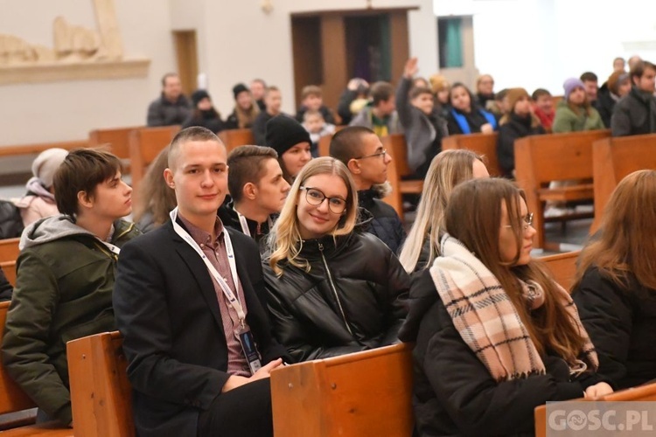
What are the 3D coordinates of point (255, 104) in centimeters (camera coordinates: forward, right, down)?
(1366, -90, -143)

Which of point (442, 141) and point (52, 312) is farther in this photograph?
point (442, 141)

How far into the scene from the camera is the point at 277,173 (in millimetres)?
4582

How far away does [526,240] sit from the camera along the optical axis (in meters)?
3.09

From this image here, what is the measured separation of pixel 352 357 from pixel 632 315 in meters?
1.07

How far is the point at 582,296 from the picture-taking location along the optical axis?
363 cm

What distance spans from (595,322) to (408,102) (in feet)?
22.2

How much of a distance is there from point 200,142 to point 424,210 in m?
0.97

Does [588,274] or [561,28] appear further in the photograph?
[561,28]

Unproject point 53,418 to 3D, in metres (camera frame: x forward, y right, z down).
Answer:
(3.88, -0.98, 0.71)

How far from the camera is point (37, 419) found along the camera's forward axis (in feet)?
13.1

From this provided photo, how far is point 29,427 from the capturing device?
389 centimetres

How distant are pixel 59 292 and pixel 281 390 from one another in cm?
112

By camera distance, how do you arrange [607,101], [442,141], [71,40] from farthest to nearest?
[71,40], [607,101], [442,141]

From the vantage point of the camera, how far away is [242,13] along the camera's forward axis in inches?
675

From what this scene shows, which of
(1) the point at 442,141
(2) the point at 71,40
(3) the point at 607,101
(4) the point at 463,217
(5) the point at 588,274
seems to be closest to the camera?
(4) the point at 463,217

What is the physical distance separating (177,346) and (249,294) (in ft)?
0.98

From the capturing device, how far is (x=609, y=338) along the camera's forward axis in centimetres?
351

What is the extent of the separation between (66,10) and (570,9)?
9.03 metres

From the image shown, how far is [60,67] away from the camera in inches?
647

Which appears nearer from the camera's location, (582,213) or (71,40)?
(582,213)

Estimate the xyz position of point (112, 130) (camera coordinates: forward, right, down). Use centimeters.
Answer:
(1288, -255, -104)

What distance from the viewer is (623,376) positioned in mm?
3523
